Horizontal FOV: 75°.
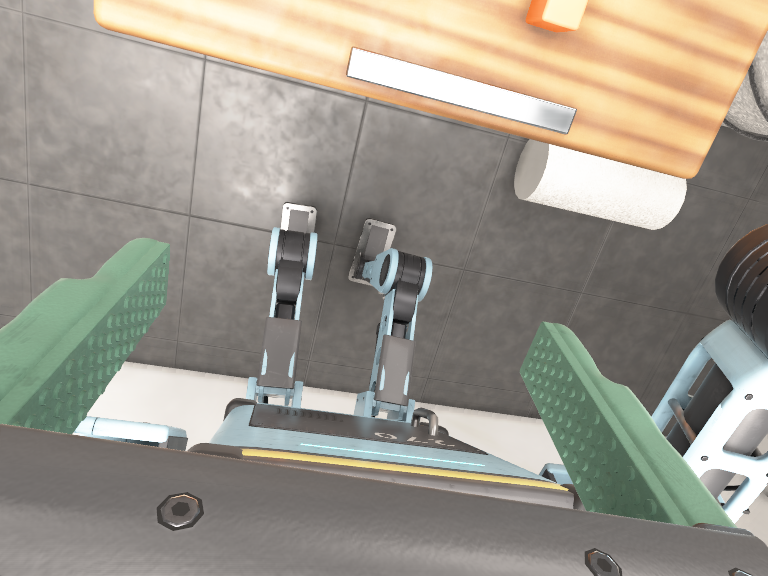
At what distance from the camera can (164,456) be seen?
0.060m

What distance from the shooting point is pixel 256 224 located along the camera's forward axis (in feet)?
4.601

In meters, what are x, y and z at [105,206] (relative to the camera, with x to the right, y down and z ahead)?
(-0.739, -0.216, 1.338)

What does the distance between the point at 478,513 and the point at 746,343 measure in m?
0.419

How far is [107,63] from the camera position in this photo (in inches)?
47.27

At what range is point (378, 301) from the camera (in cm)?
154.4

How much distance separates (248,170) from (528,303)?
0.934m

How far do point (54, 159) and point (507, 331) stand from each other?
137.0cm

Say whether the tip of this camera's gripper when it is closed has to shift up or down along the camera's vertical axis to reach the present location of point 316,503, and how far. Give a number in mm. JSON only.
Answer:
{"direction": "down", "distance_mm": 18}

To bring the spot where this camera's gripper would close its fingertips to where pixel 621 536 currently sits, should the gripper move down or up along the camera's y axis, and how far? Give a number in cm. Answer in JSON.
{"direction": "down", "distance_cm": 2.6}

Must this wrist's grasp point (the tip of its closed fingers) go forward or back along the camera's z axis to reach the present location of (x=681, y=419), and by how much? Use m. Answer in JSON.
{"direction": "forward", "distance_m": 0.280}

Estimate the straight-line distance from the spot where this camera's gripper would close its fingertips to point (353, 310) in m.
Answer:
1.399

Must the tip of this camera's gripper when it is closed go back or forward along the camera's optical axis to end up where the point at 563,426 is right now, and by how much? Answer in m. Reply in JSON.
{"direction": "back", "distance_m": 0.020}

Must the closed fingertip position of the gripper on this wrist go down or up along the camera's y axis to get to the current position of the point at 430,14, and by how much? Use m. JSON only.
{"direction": "up", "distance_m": 0.287}

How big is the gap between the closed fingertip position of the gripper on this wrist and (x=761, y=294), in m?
0.336

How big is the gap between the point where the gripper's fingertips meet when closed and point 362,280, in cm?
133.1

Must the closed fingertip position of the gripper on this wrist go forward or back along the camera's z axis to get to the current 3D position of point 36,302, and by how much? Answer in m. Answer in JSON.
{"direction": "back", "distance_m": 0.052}

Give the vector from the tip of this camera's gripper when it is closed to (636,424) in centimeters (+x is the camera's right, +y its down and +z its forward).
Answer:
(6.5, 2.4, -3.7)

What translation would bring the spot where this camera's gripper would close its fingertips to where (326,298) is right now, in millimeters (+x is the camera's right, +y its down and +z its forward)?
(-166, 24, 1368)

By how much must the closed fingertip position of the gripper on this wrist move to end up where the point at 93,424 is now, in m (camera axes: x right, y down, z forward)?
(-0.226, 0.103, 0.253)
